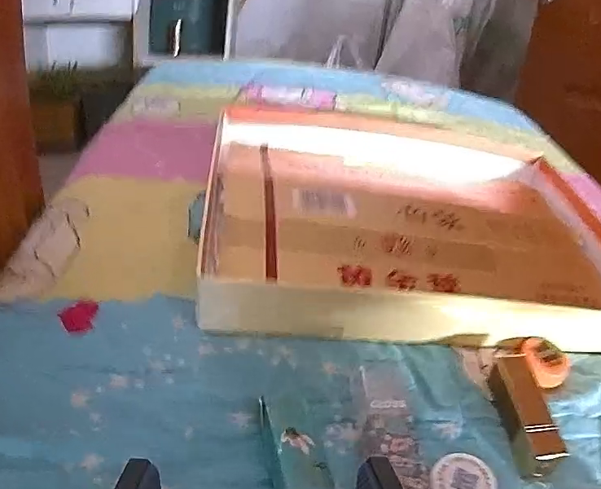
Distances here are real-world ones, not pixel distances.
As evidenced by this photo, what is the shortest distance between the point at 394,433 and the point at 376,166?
26.9 centimetres

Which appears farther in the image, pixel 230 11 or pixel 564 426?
pixel 230 11

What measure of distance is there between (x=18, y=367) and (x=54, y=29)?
2.03 metres

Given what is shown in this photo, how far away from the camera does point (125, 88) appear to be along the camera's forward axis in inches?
69.12

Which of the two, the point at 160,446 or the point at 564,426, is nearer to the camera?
the point at 160,446

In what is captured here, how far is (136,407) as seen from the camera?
193 millimetres

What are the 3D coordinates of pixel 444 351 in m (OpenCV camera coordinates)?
(0.075, 0.053, 0.249)

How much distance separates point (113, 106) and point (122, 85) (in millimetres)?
86

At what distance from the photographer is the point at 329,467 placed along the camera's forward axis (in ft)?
0.60

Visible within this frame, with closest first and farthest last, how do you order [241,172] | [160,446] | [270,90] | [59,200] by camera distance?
1. [160,446]
2. [59,200]
3. [241,172]
4. [270,90]

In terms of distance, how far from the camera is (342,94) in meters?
0.59

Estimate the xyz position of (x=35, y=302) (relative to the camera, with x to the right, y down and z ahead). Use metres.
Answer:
(-0.137, 0.026, 0.233)

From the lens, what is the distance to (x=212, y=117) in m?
0.47

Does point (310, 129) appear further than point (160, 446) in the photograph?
Yes

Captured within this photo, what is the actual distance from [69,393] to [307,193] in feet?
0.68

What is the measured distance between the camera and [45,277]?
9.86 inches

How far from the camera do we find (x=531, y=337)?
10.02 inches

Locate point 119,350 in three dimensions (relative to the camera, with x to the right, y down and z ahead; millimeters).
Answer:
(-84, 48, 217)

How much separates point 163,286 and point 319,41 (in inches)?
80.19

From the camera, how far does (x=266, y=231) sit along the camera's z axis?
302mm

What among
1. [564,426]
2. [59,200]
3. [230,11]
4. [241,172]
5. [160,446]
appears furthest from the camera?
[230,11]

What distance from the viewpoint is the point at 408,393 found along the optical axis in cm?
22.3

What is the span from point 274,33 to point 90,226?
1.96 metres
